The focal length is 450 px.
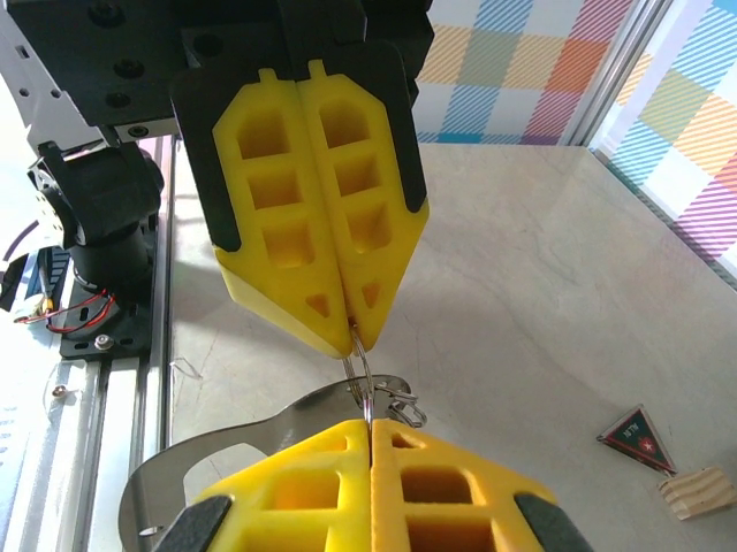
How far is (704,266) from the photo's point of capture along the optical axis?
634 mm

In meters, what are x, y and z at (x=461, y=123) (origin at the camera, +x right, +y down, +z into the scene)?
(0.174, -0.274, 0.800)

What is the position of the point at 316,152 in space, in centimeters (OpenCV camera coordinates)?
(-1.0, -2.7, 9.8)

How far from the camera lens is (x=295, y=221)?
9.7 cm

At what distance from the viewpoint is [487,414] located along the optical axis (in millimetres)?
411

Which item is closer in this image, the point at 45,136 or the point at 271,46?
the point at 271,46

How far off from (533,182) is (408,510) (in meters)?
0.728

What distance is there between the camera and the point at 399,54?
102 millimetres

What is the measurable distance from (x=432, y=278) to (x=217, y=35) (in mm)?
444

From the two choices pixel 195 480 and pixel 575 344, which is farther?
pixel 575 344

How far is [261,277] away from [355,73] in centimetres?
4.9

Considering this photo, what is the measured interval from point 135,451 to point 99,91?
310 mm

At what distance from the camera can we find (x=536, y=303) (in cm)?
52.4

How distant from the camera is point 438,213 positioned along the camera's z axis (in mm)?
611

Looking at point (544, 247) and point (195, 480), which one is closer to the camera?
point (195, 480)

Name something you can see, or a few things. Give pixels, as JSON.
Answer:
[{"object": "small clasp", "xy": [403, 409]}]

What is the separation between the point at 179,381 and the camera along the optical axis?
38.3 centimetres

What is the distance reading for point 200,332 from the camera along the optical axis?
42.0cm
